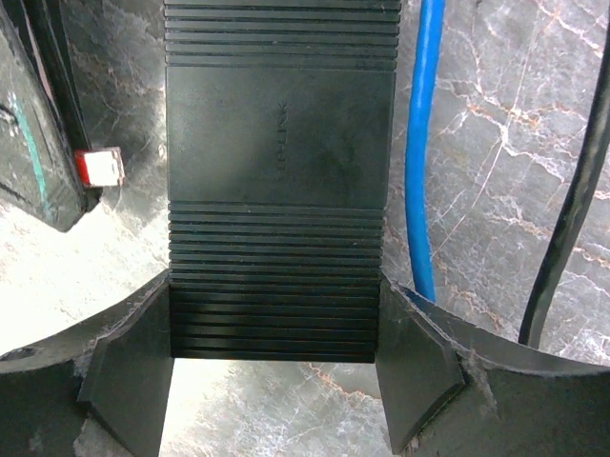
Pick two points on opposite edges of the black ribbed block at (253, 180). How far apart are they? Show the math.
Physical span ≈ 6.4 cm
Opposite edges: (169, 180), (386, 180)
Apparent span = 386 − 169 = 217 px
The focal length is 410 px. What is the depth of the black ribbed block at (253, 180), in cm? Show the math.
Depth = focal length × physical span / apparent span = 410 × 6.4 / 217 = 12.1 cm
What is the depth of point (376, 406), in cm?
16.5
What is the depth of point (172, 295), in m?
0.13
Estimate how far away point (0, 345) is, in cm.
17.5
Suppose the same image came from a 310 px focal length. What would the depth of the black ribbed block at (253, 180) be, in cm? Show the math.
Depth = focal length × physical span / apparent span = 310 × 6.4 / 217 = 9.1 cm
